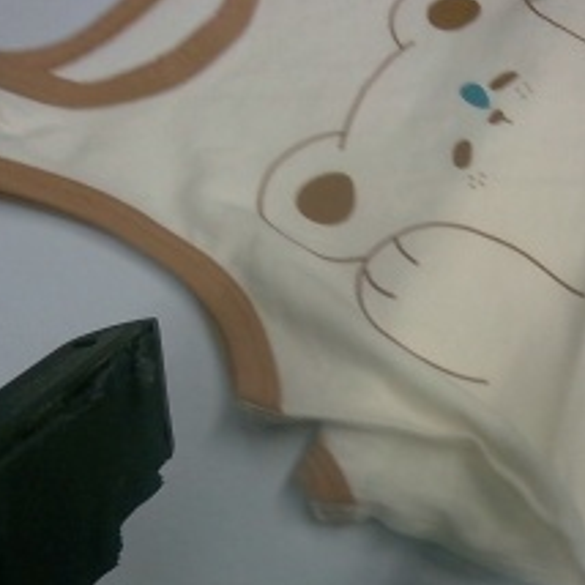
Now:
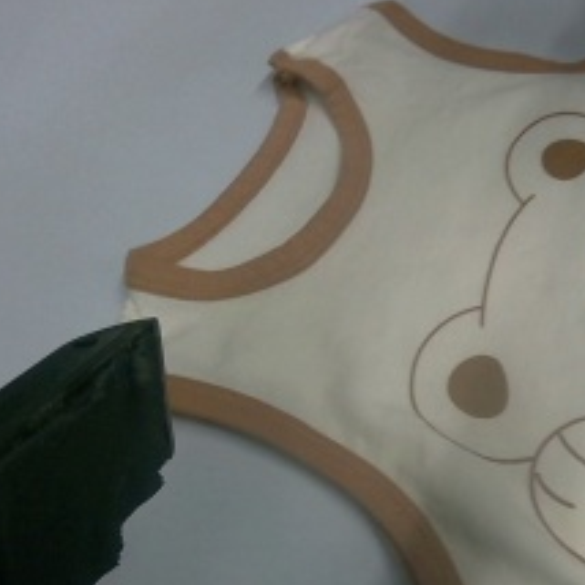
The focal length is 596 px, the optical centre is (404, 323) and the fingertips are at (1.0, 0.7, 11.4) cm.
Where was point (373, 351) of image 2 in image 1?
[227, 160]
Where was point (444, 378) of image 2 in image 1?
[294, 189]
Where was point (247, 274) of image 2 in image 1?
[115, 88]
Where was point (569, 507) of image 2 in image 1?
[391, 297]
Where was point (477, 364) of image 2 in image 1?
[329, 180]
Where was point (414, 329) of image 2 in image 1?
[272, 145]
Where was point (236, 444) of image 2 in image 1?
[75, 229]
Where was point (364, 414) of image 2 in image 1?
[208, 212]
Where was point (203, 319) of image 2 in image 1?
[63, 123]
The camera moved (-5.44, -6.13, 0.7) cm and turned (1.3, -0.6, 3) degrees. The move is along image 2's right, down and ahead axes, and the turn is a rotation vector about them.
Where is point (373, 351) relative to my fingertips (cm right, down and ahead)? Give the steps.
Match in image 1: (227, 160)
Lens distortion: small
Without the rotation = (227, 160) rotated by (-1.3, 0.6, -3) degrees = (227, 184)
Parallax in y = 184 - 351 = -167 px
Pixels from centre = 184 - 323 = -139 px
Depth = (focal length * move down - pixels from centre * move ahead) / parallax = (596 * (-6.13) - (-139) * 0.7) / (-167) = (-3653.48 - (-97.3)) / (-167) = -3556.18 / (-167) = 21.3 cm
Right of the camera = (x - centre x) * depth / focal length = (373 - 404) * 21.3 / 596 = -1.1 cm
Down from the camera = (y - centre y) * depth / focal length = (351 - 323) * 21.3 / 596 = 1.0 cm
Offset = (right, down, depth) - fingertips = (-1.1, 1.0, 21.3) - (1.0, 0.7, 11.4) = (-2.1, 0.3, 9.9) cm
Between the fingers? no
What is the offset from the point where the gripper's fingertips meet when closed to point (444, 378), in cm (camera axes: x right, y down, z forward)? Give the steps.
Match in image 1: (294, 189)
Lens distortion: small
Without the rotation = (294, 189) rotated by (-1.3, 0.6, -3) degrees = (294, 209)
Parallax in y = 209 - 378 = -169 px
Pixels from centre = 209 - 323 = -114 px
Depth = (focal length * move down - pixels from centre * move ahead) / parallax = (596 * (-6.13) - (-114) * 0.7) / (-169) = (-3653.48 - (-79.8)) / (-169) = -3573.68 / (-169) = 21.1 cm
Right of the camera = (x - centre x) * depth / focal length = (444 - 404) * 21.1 / 596 = 1.4 cm
Down from the camera = (y - centre y) * depth / focal length = (378 - 323) * 21.1 / 596 = 1.9 cm
Offset = (right, down, depth) - fingertips = (1.4, 1.9, 21.1) - (1.0, 0.7, 11.4) = (0.4, 1.2, 9.7) cm
Between the fingers? no
